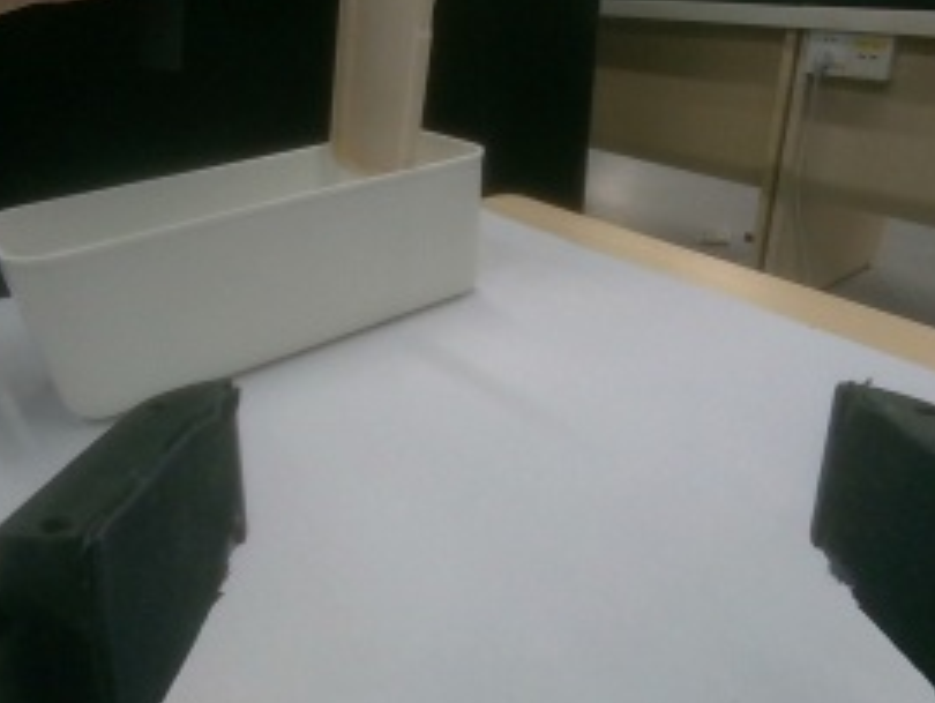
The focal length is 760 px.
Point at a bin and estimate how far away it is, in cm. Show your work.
Position in the image: (247, 268)
Endpoints: (23, 319), (475, 226)
Span in the image = √((475 - 23)² + (319 - 226)²) = 461 px
Actual span ≈ 25.9 cm
Depth = focal length × actual span / span in the image = 760 × 25.9 / 461 = 42.7 cm
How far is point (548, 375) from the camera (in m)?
0.417
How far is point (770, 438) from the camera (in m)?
0.359
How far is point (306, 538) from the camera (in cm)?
31.3
